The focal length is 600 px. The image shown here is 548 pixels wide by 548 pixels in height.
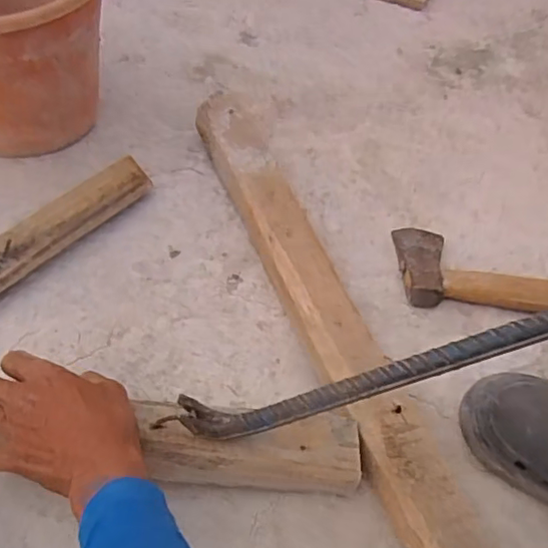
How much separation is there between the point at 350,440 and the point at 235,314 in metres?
0.18

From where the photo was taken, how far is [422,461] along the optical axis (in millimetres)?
495

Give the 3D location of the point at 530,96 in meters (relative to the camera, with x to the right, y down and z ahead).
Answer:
(0.372, -0.257, 0.963)

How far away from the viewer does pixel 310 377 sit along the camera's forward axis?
57.5 centimetres

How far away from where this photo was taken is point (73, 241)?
2.053ft

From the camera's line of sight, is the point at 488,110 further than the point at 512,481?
Yes

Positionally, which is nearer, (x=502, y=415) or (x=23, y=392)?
(x=23, y=392)

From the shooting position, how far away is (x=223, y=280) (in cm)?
63.9

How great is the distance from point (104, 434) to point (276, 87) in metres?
0.64

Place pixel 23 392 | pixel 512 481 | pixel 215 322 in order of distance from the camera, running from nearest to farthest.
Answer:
pixel 23 392 → pixel 512 481 → pixel 215 322

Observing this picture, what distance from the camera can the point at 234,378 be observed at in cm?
56.4

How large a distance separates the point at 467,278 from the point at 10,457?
1.580ft

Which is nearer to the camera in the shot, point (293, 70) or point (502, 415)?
point (502, 415)

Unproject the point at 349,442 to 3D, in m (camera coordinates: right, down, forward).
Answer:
(0.060, 0.140, 0.496)

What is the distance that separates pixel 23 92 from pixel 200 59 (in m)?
0.34

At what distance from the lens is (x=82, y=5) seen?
0.61 metres

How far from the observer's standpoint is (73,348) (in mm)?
550

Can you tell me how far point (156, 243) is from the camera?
657 millimetres

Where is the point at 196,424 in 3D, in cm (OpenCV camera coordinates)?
(-6.2, 11.8, 45.9)

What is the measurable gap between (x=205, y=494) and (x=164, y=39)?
0.72m

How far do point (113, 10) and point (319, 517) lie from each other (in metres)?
0.86

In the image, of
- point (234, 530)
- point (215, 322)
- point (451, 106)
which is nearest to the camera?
point (234, 530)

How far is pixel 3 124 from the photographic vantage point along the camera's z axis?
65.3 centimetres
